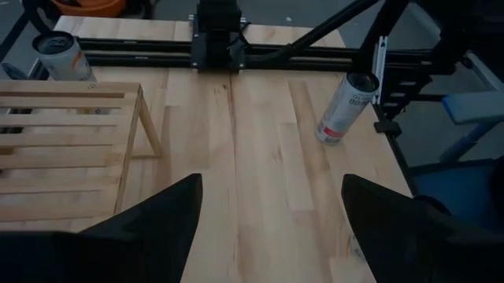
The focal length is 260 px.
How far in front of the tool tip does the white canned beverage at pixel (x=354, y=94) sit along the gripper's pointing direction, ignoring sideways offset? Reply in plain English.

Measured along the approach axis, the fingertips are short of the white canned beverage at pixel (x=354, y=94) by 0.310 metres.

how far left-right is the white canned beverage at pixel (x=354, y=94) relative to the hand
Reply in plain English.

The TCP must translate sideways to align with the white canned beverage at pixel (x=354, y=94), by 0.149 metres right.

